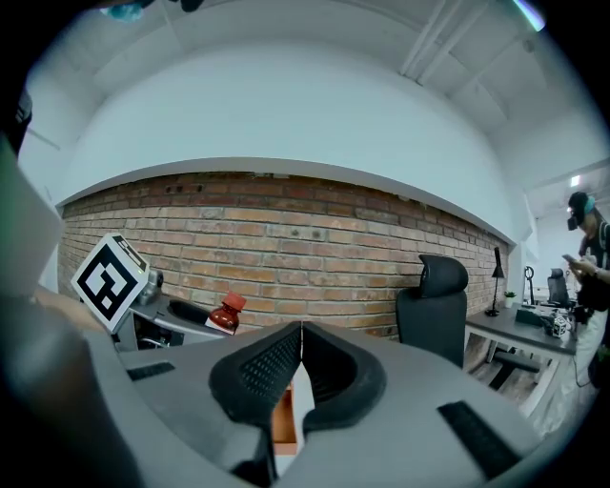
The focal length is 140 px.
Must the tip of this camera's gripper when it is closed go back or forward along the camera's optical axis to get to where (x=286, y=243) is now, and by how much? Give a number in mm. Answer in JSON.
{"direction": "forward", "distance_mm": 437}

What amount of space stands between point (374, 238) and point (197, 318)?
63.1cm

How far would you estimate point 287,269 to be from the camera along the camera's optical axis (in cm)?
53.8

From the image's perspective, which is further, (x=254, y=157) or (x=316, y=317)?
(x=316, y=317)

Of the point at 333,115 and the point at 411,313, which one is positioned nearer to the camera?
the point at 411,313

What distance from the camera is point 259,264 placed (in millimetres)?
526

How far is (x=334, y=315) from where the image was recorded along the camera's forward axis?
1.771 ft

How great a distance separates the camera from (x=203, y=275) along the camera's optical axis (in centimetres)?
49.6

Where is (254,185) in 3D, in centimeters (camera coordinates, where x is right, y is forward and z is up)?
(-20.6, 54.7, 25.3)

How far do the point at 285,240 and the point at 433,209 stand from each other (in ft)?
2.696

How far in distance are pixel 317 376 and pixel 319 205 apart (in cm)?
55.6

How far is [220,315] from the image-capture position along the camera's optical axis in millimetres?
154

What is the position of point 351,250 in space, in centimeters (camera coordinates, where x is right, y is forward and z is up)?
(18.6, 56.9, -1.3)

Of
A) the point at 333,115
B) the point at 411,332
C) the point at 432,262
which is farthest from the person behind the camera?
the point at 333,115

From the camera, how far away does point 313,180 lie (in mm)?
573

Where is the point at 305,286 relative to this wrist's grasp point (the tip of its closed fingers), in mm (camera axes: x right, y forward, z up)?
(8, 433, -98)

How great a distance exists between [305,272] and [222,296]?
1.111 feet

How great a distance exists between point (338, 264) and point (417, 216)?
502 millimetres

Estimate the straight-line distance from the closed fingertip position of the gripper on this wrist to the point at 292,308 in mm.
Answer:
459

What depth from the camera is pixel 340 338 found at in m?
0.076

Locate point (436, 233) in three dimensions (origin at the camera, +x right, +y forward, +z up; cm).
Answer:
(71.6, 62.9, 7.1)

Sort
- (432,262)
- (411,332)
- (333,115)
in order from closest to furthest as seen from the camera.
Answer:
(411,332) → (432,262) → (333,115)

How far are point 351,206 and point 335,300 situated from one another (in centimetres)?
39.5

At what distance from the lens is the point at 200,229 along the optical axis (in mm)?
510

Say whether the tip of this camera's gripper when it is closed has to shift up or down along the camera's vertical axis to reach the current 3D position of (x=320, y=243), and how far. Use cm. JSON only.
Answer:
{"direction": "up", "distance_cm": 6.6}

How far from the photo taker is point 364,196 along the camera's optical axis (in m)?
0.594

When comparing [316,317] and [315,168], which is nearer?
[315,168]
